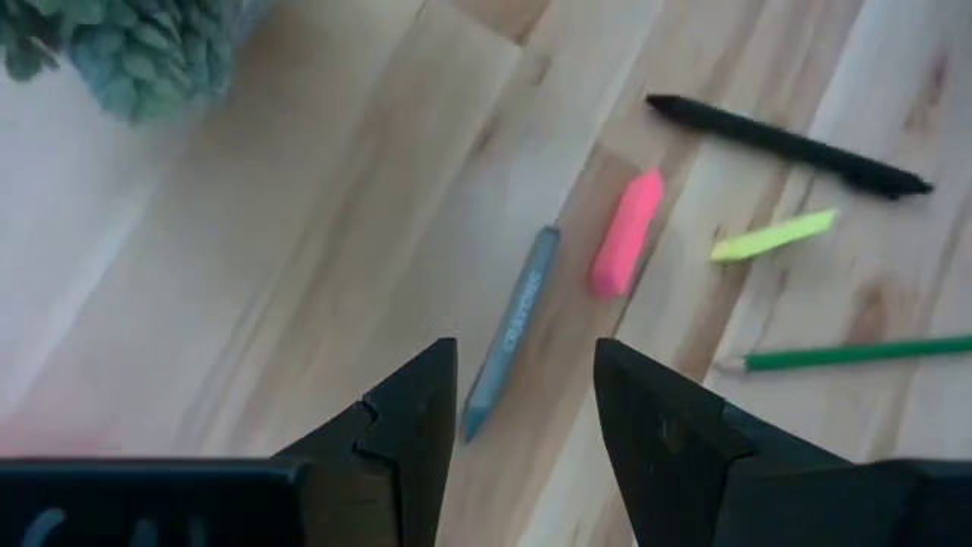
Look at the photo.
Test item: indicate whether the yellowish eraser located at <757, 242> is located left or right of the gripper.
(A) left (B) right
(B) right
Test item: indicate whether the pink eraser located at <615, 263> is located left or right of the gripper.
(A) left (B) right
(B) right
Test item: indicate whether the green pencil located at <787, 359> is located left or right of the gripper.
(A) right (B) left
(A) right
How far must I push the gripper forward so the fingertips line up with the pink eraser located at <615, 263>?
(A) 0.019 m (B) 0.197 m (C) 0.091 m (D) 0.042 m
(C) 0.091 m
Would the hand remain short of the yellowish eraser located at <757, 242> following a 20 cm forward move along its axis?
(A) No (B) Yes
(A) No
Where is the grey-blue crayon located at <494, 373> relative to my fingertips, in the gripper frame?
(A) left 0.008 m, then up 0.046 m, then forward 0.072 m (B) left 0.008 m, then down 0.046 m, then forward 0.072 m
(B) left 0.008 m, then down 0.046 m, then forward 0.072 m
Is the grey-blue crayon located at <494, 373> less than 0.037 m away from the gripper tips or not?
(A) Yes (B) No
(B) No
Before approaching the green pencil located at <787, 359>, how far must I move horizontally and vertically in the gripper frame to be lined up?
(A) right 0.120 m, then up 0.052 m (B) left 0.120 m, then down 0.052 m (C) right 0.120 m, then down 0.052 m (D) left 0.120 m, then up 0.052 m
(C) right 0.120 m, then down 0.052 m
